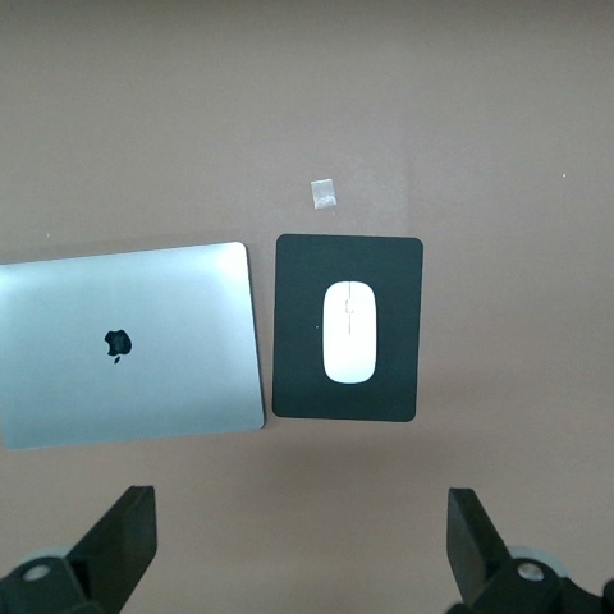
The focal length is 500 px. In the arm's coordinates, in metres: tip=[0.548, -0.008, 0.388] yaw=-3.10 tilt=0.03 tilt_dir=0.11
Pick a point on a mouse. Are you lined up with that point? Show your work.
Mouse: at (348, 319)
Going straight down, the gripper lands at: (337, 336)
Offset right in the image ≈ 0.013 m
Offset up in the image ≈ 0.019 m
Image right, in the arm's axes = (cos(yaw), sin(yaw)) = (cos(-3.10), sin(-3.10)) = (-0.999, -0.042)
Image up, in the arm's axes = (-sin(yaw), cos(yaw)) = (0.042, -0.999)
Move = offset right × image right + offset up × image up = 0.013 × (-0.999, -0.042) + 0.019 × (0.042, -0.999) = (-0.012, -0.020) m
New position = tip + move = (0.548, -0.008) + (-0.012, -0.020) = (0.536, -0.028) m
Distance to move = √((-0.012)² + (-0.020)²) = 0.023 m
Lined up (within 0.02 m)? 0.023 ≥ 0.02, so no
